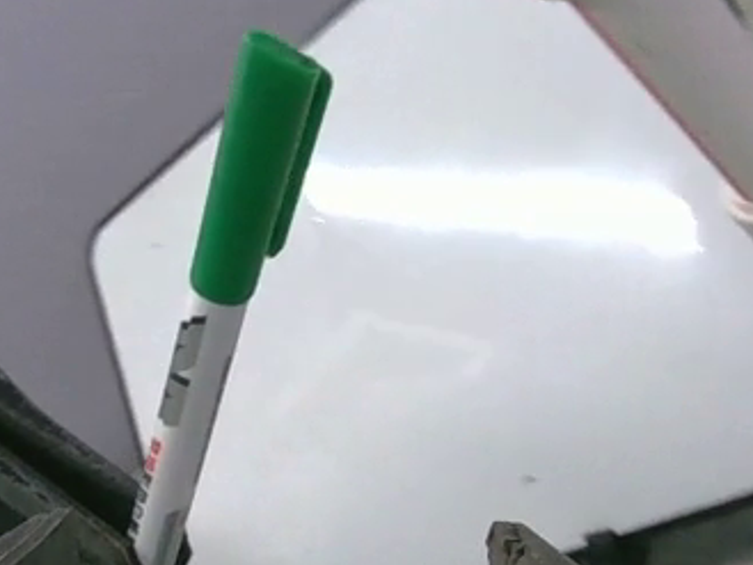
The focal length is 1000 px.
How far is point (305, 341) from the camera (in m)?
0.534
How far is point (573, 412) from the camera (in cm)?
43.0
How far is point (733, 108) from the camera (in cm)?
23.1
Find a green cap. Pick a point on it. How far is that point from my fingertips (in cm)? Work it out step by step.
Where the fingertips would meet: pixel (277, 539), depth ~ 14.9 cm
Green cap: pixel (280, 85), depth ~ 13.6 cm
Ahead = object depth - fingertip depth = 13.6 - 14.9 = -1.3 cm
Right of the fingertips ~ 0.1 cm
Down from the fingertips ~ -6.4 cm
Straight-line distance = sqrt(ahead**2 + right**2 + down**2) = sqrt((-1.3)**2 + 0.1**2 + (-6.4)**2) = 6.5 cm
